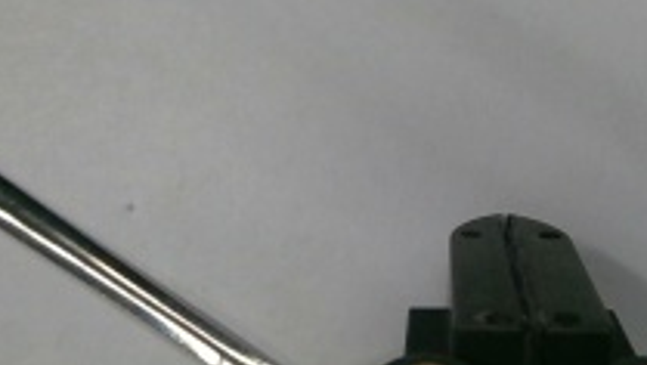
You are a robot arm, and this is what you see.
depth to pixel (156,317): 12.1 centimetres.
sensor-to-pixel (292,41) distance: 13.5 centimetres.
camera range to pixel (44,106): 13.9 centimetres.
